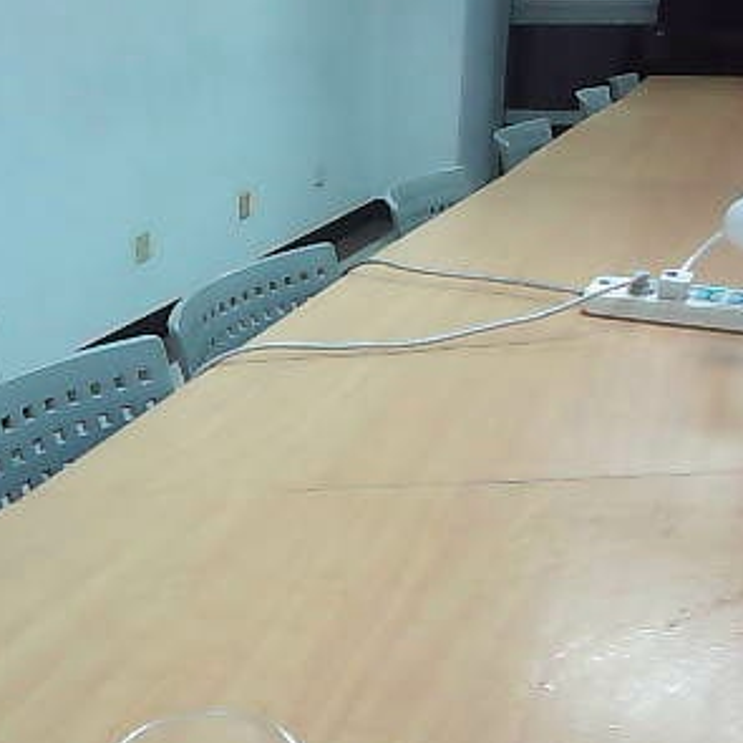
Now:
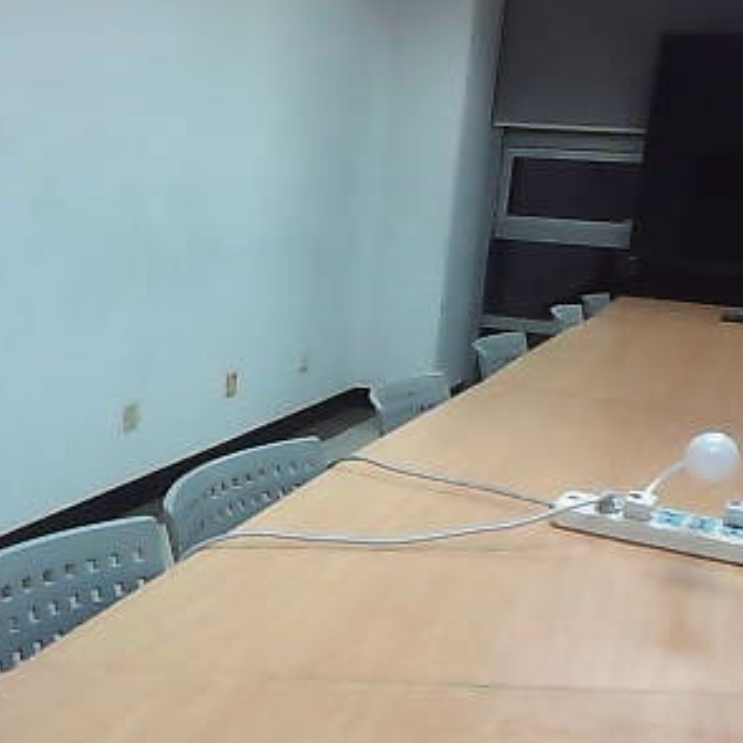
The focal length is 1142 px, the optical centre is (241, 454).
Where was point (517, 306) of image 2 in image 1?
[541, 100]
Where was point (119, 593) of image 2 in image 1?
[128, 417]
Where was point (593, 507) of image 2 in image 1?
[625, 290]
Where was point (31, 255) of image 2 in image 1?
[20, 80]
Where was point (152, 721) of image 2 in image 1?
[164, 542]
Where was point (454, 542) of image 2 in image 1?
[478, 339]
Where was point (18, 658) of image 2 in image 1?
[27, 489]
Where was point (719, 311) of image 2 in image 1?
out of view
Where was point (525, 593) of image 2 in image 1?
[554, 384]
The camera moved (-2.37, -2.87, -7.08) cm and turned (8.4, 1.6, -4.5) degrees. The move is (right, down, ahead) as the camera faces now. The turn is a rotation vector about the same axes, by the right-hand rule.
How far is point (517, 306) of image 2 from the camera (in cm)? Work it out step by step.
In image 1: (541, 100)
Lens distortion: small
Without the rotation = (541, 100) rotated by (-8.4, -1.6, 4.5) degrees = (517, 301)
Disparity in y = 301 - 306 = -5 px, too small to triangulate
Estimated depth ≈ 625.4 cm
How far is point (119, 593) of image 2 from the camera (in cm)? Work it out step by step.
In image 1: (128, 417)
Lens distortion: small
Without the rotation = (128, 417) rotated by (-8.4, -1.6, 4.5) degrees = (92, 575)
Disparity in x = 92 - 119 = -27 px
Pixels from centre = 92 - 241 = -149 px
Depth = (focal length * move right - pixels from centre * move ahead) / disparity = (1142 * (-2.37) - (-149) * (-7.08)) / (-27) = (-2706.54 - 1054.92) / (-27) = -3761.46 / (-27) = 139.3 cm
